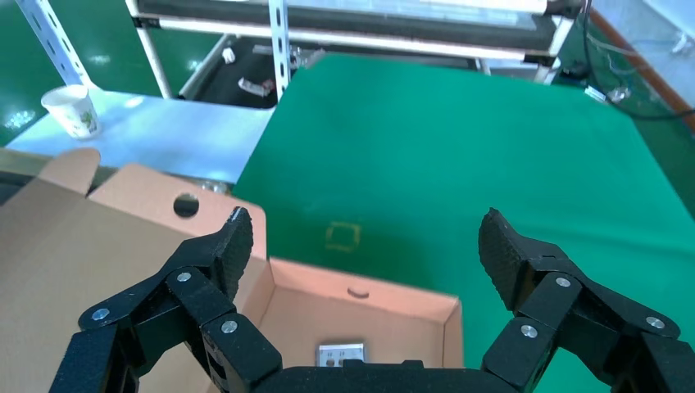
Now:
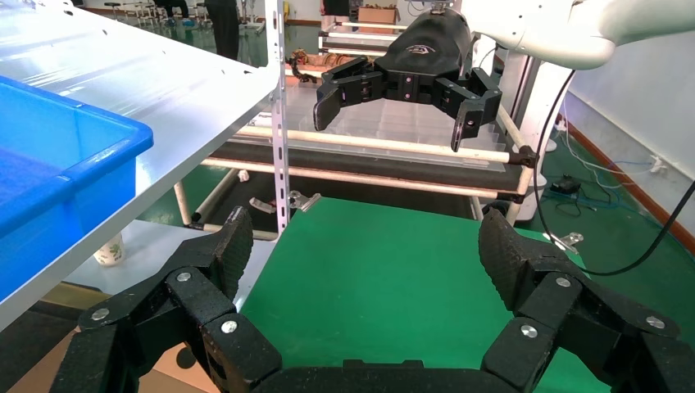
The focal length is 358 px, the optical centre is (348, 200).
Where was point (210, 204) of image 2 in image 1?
[194, 86]
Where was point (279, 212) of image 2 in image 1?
[278, 72]
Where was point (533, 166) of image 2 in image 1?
[571, 20]
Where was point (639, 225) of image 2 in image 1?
[649, 112]
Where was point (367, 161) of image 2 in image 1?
[375, 18]
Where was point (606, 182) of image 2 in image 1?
[620, 67]
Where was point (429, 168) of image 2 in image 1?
[447, 25]
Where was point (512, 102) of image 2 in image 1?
out of view
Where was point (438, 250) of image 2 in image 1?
[468, 106]
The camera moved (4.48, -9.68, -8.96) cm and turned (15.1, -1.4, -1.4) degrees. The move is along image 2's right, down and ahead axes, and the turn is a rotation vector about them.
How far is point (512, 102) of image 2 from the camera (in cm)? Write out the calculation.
In image 1: out of view, so can't triangulate
Depth ≈ 199.5 cm
